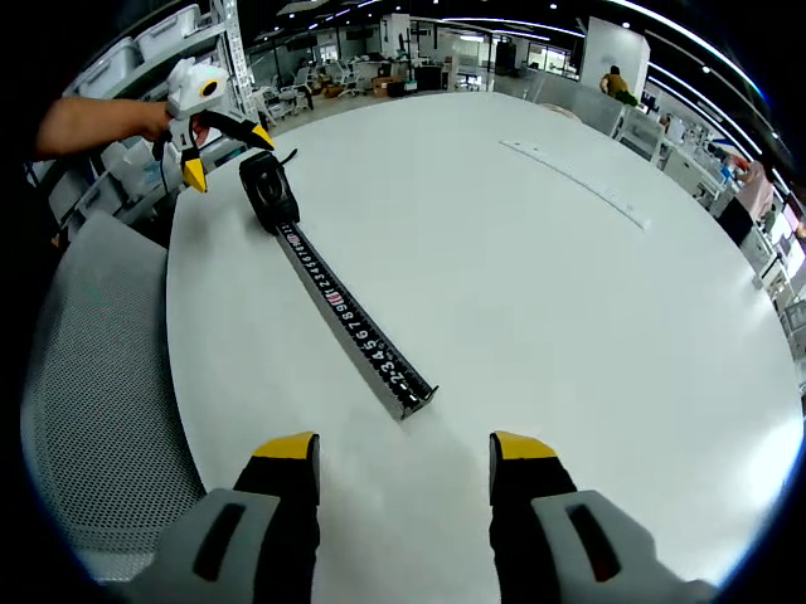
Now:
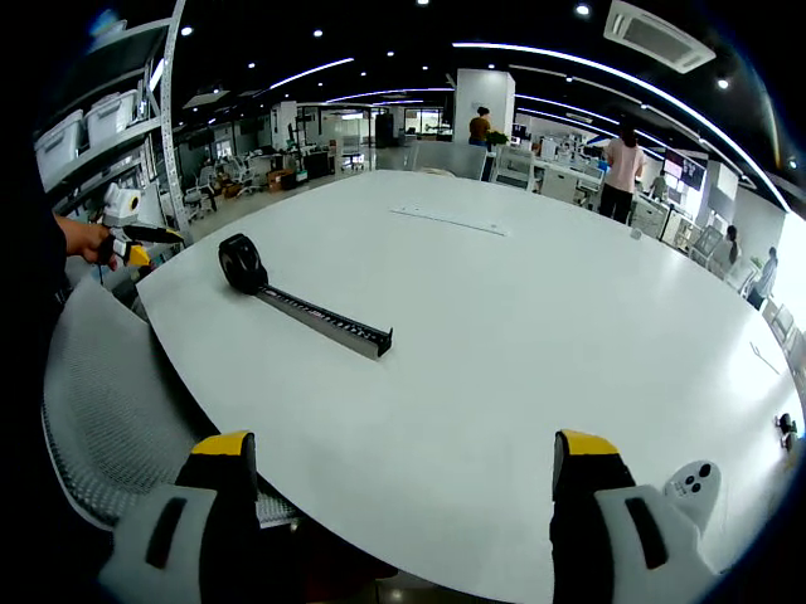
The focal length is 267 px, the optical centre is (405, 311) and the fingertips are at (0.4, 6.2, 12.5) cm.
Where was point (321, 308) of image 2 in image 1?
[347, 291]
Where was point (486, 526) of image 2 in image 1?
out of view
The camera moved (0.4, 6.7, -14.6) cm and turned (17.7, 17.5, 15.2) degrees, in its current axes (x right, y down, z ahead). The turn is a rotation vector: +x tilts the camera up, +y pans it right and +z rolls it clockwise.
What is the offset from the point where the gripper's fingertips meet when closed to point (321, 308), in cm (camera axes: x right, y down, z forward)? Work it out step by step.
Match in image 1: (347, 291)
Lens distortion: small
Without the rotation = (347, 291) rotated by (-17.7, -17.5, -15.2) degrees = (257, 408)
Parallax in y = 408 − 308 = 100 px
Pixels from centre = 408 − 311 = 97 px
Depth = (focal length × move down − pixels from centre × move ahead) ÷ parallax = (267 × 6.7 − 97 × (-14.6)) ÷ 100 = (1788.9 − (-1416.2)) ÷ 100 = 3205.1 ÷ 100 = 32.1 cm
Right of the camera ≈ -10.5 cm
Down from the camera ≈ -0.4 cm
Offset = (right, down, depth) − fingertips = (-10.5, -0.4, 32.1) − (0.4, 6.2, 12.5) = (-10.9, -6.6, 19.6) cm
Would the fingertips close on that exact spot? no
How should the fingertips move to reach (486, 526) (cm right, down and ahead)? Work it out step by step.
Match in image 1: out of view, so can't triangulate
Depth by eye ≈ 14.6 cm
Right of the camera ≈ 6.1 cm
Down from the camera ≈ 16.3 cm
Offset = (right, down, depth) − fingertips = (6.1, 16.3, 14.6) − (0.4, 6.2, 12.5) = (5.7, 10.1, 2.1) cm
Would the fingertips close on that exact spot? no
